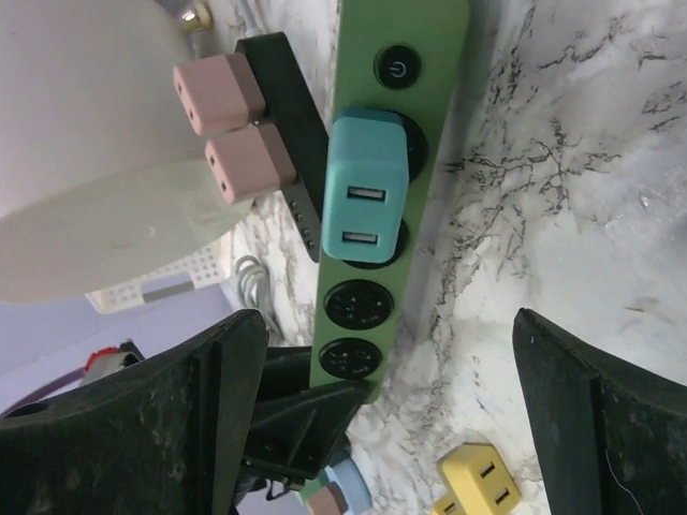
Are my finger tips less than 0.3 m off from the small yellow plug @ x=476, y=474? Yes.
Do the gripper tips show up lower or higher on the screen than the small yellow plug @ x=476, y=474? The gripper tips are higher in the 2D image.
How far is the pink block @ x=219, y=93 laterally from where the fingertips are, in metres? For the pink block @ x=219, y=93: 0.111 m left.
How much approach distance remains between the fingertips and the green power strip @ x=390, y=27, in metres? 0.084 m more.
